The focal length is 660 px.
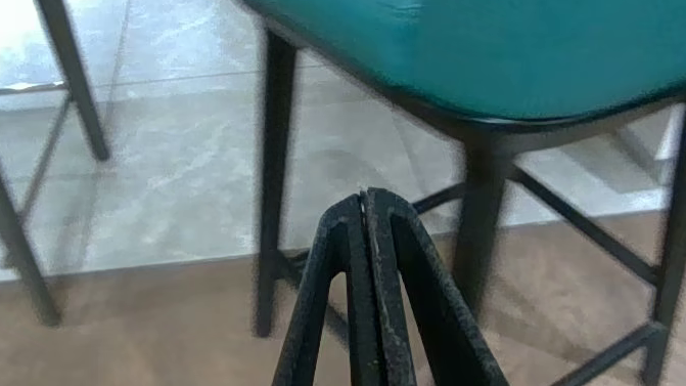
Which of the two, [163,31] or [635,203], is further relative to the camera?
[163,31]

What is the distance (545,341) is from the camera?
943 mm

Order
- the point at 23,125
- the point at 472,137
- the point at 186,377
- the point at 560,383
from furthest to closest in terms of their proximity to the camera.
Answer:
the point at 23,125 > the point at 186,377 > the point at 560,383 > the point at 472,137

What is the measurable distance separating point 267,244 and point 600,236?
1.385 ft

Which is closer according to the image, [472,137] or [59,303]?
[472,137]

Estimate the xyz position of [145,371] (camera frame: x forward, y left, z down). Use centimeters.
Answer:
(89.5, 28.2, 25.2)

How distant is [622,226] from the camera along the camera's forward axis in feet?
3.697

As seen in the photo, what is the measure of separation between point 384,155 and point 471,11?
931 mm

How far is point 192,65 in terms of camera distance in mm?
1547

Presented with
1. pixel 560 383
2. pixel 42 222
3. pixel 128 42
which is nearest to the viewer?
pixel 560 383

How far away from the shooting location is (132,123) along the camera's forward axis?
4.465ft

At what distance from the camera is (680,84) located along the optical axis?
42.8 cm

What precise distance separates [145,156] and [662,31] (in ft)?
3.515

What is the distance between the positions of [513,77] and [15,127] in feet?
4.151

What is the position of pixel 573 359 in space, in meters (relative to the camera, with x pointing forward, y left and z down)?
(0.923, -0.323, 0.236)

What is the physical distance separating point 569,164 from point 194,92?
0.802 metres

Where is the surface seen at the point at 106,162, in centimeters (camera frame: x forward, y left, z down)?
(126.2, 46.7, -6.0)

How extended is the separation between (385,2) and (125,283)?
76.7 cm

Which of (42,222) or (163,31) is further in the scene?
(163,31)

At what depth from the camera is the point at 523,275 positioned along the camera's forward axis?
1.039m

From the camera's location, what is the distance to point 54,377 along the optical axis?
883 millimetres

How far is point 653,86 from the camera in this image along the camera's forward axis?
1.333 feet

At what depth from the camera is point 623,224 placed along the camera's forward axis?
3.710ft
